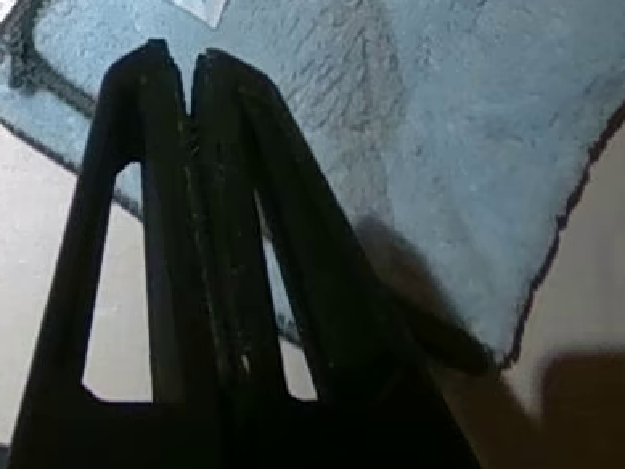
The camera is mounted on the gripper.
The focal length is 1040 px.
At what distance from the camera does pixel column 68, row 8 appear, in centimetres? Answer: Maybe 24.2 cm.
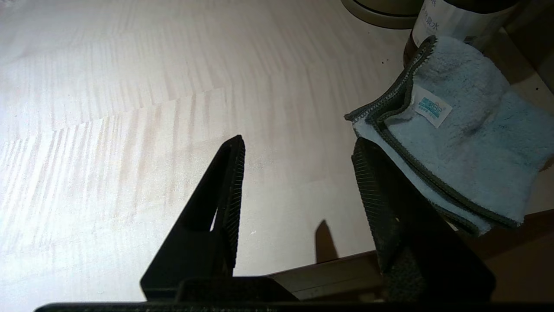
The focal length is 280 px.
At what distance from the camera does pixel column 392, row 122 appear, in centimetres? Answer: Maybe 25.5 cm.
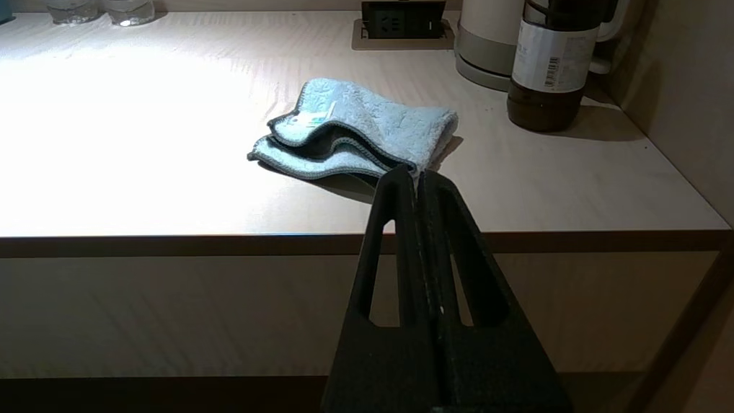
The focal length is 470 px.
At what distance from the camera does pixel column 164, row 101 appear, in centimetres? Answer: Maybe 47.5 cm.
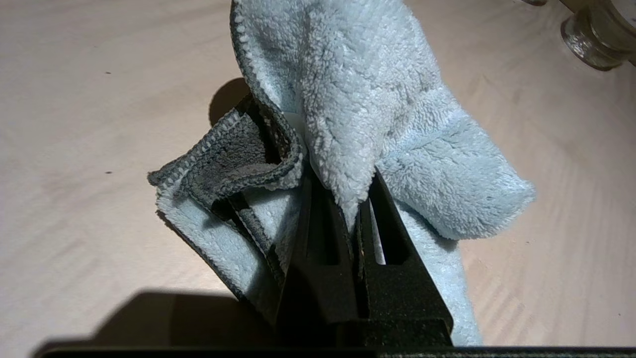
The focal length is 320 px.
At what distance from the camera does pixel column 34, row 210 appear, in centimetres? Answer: Maybe 12.0 cm.
